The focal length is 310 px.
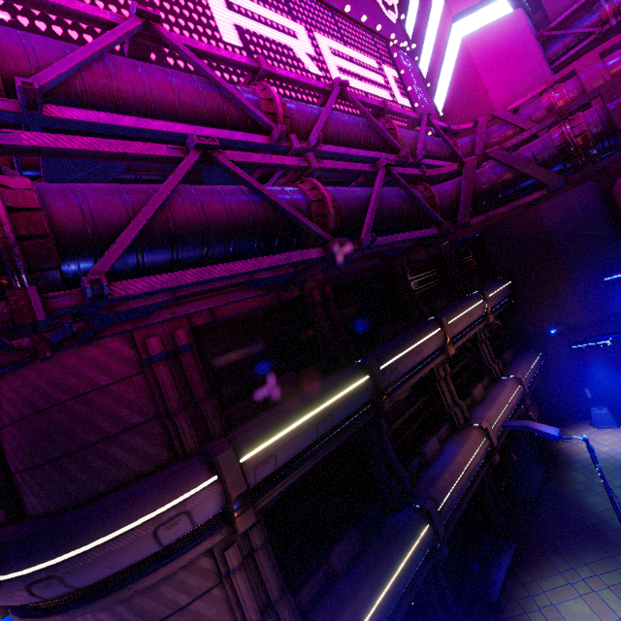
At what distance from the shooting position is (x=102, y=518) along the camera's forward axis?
5383 millimetres

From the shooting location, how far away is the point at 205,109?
593 centimetres

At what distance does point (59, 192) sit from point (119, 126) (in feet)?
5.12

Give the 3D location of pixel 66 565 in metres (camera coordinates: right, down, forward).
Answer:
(-4.06, 4.24, 5.17)

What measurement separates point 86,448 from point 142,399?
1315 mm

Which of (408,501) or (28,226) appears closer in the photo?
(28,226)

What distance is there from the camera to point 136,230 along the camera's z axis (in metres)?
3.76

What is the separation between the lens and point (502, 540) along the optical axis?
38.6 ft

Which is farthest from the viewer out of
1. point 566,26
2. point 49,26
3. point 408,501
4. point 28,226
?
point 566,26

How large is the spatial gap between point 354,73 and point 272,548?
16.5 meters

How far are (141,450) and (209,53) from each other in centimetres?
812

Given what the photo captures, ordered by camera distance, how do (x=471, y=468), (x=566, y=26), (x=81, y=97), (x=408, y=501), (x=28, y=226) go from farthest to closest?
(x=566, y=26) → (x=471, y=468) → (x=408, y=501) → (x=81, y=97) → (x=28, y=226)

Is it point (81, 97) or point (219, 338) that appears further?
point (219, 338)

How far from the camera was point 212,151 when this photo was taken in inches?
188

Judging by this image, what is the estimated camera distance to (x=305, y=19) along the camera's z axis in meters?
11.4

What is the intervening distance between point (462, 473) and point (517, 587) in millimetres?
4228

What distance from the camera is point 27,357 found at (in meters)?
4.67

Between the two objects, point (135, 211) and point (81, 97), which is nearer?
point (135, 211)

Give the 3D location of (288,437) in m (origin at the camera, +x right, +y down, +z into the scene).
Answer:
(-0.51, 2.94, 7.21)

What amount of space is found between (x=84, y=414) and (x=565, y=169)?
1501 cm

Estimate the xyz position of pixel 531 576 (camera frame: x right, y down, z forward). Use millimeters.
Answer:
(7720, 9315, 10859)

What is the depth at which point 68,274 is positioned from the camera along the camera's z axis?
151 inches

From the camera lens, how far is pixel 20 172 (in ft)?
15.5
